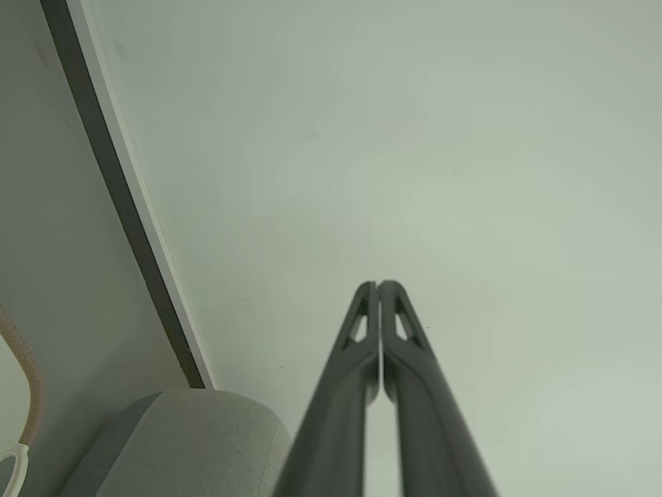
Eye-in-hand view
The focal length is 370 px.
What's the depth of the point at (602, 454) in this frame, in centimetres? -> 94.0 cm.
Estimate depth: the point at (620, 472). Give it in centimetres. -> 97.8 cm.
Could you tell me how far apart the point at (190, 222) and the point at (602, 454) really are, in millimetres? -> 1236 mm.
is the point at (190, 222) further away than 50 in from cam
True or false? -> False.
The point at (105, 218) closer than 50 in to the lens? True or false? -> True.
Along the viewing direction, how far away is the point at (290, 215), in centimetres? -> 68.6 cm.
